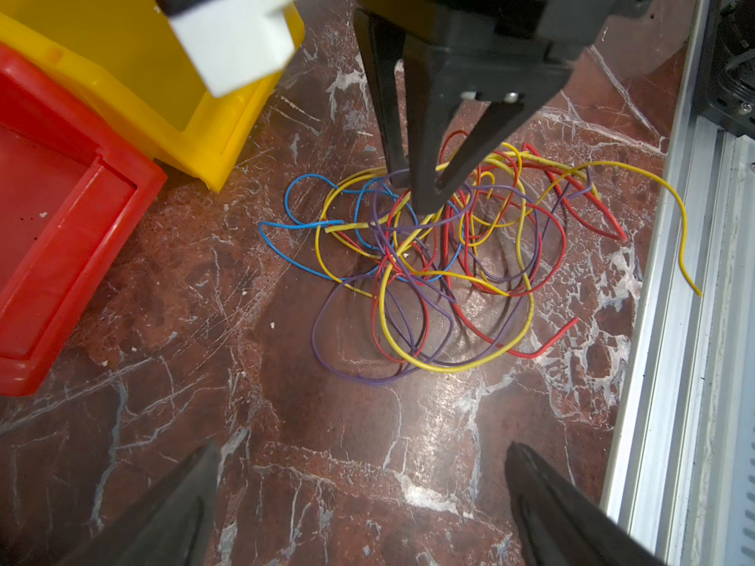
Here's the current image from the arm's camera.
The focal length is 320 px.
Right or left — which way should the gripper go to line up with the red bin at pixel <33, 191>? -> Left
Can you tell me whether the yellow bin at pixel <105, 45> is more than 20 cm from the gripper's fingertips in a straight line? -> Yes
